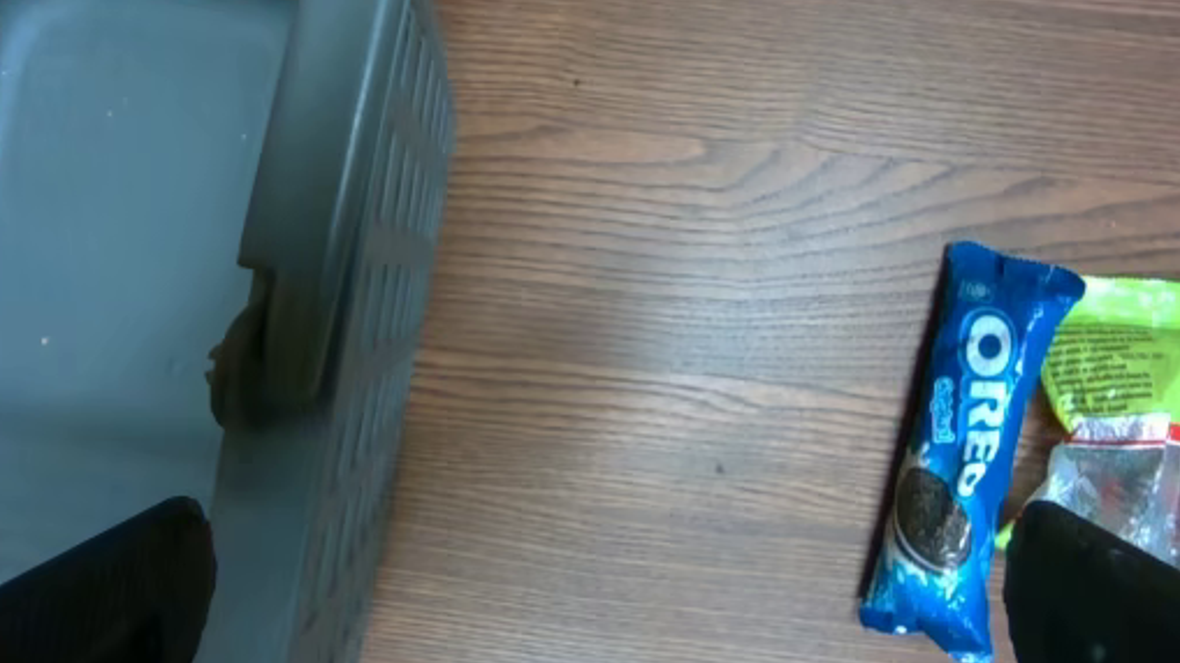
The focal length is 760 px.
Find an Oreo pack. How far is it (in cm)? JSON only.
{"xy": [1009, 295], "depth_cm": 35.9}
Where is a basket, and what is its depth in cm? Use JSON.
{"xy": [156, 91], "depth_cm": 36.9}
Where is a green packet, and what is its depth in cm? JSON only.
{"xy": [1176, 353], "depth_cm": 36.1}
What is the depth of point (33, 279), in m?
0.361
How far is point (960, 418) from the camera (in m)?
0.360
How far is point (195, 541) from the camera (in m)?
0.092
